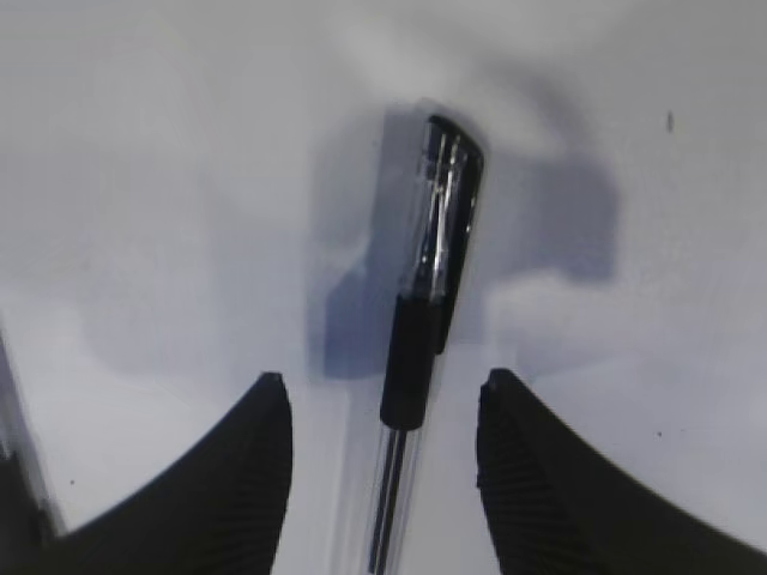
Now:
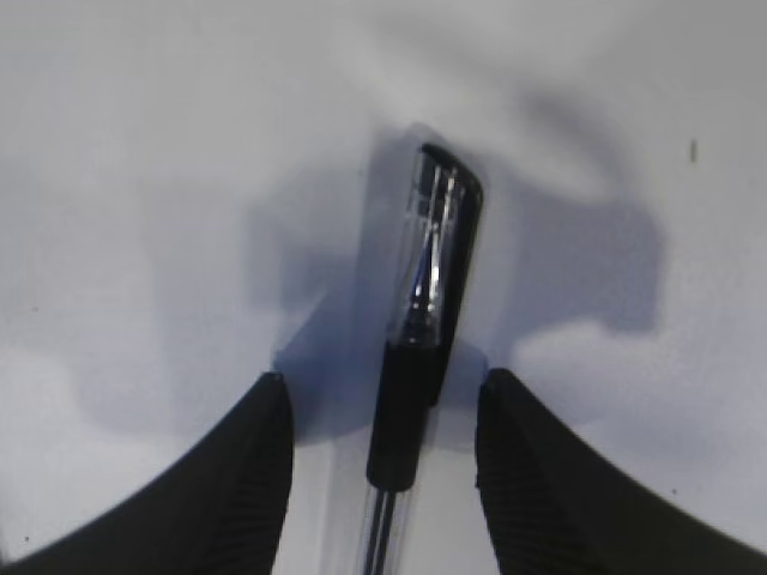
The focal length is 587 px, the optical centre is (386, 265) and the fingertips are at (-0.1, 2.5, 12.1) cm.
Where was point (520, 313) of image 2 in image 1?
[518, 267]
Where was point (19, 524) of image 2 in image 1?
[64, 468]
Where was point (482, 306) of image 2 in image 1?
[483, 261]
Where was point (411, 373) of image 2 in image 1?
[421, 320]
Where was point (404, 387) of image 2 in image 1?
[414, 333]
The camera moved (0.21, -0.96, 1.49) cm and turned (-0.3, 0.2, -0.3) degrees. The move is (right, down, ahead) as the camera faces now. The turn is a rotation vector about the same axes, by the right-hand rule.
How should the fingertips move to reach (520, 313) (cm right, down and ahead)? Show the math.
Same point in image 1: (518, 267)
Lens distortion: small
Corrected for the turn = (518, 267) rotated by (0.3, -0.2, 0.3) degrees = (516, 265)
Parallax in y = 265 - 313 = -48 px
Pixels from centre = 265 - 265 = 0 px
Depth = (focal length × move down - pixels from centre × move ahead) / parallax = (587 × (-0.96) - 0 × 1.49) / (-48) = (-563.52 - 0) / (-48) = -563.52 / (-48) = 11.7 cm
Right of the camera = (x - centre x) × depth / focal length = (520 - 386) × 11.7 / 587 = 2.7 cm
Down from the camera = (y - centre y) × depth / focal length = (313 - 265) × 11.7 / 587 = 1.0 cm
From the fingertips = (right, down, depth) - fingertips = (2.7, 1.0, 11.7) - (-0.1, 2.5, 12.1) = (2.8, -1.5, -0.4) cm
Between the fingers? maybe
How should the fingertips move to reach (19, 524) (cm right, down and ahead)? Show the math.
Same point in image 1: (64, 468)
Lens distortion: small
Corrected for the turn = (64, 468) rotated by (0.3, -0.2, 0.3) degrees = (61, 463)
Parallax in y = 463 - 524 = -61 px
Pixels from centre = 463 - 265 = 198 px
Depth = (focal length × move down - pixels from centre × move ahead) / parallax = (587 × (-0.96) - 198 × 1.49) / (-61) = (-563.52 - 295.02) / (-61) = -858.54 / (-61) = 14.1 cm
Right of the camera = (x - centre x) × depth / focal length = (19 - 386) × 14.1 / 587 = -8.8 cm
Down from the camera = (y - centre y) × depth / focal length = (524 - 265) × 14.1 / 587 = 6.2 cm
From the fingertips = (right, down, depth) - fingertips = (-8.8, 6.2, 14.1) - (-0.1, 2.5, 12.1) = (-8.7, 3.7, 2.0) cm
Between the fingers? no
